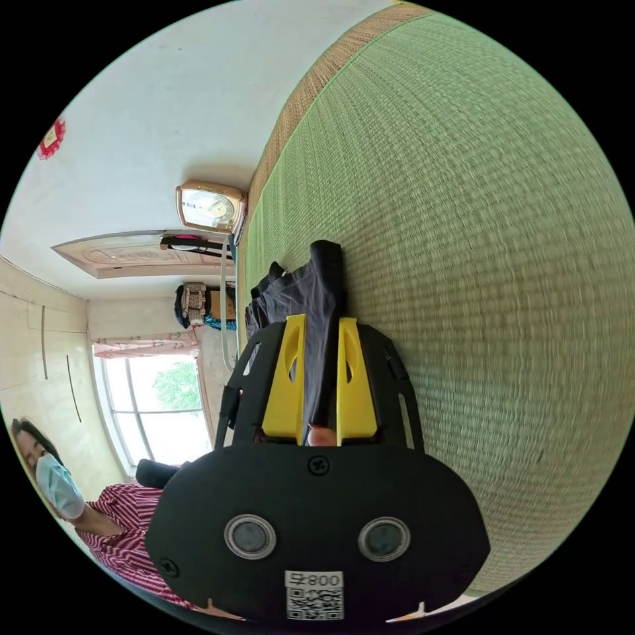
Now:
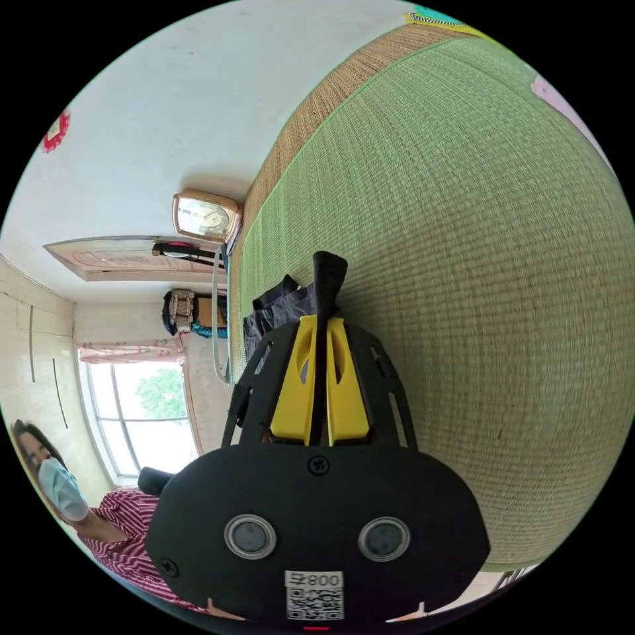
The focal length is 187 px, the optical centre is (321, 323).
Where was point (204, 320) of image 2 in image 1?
[216, 312]
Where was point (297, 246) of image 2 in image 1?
[294, 224]
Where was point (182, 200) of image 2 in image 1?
[185, 191]
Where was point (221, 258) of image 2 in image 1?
[229, 249]
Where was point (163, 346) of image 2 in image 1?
[177, 339]
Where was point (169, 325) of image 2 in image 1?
[182, 318]
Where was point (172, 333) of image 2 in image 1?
[185, 326]
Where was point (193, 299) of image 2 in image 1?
[205, 292]
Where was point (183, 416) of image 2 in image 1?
[199, 407]
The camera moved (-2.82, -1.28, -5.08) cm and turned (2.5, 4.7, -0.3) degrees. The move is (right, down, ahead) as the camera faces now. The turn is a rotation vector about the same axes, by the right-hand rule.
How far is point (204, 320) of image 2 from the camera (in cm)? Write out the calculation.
Same point in image 1: (216, 312)
Lens distortion: too large to triangulate
Depth ≈ 248.8 cm
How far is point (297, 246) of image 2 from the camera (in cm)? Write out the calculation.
Same point in image 1: (294, 224)
Lens distortion: too large to triangulate
Depth ≈ 39.8 cm
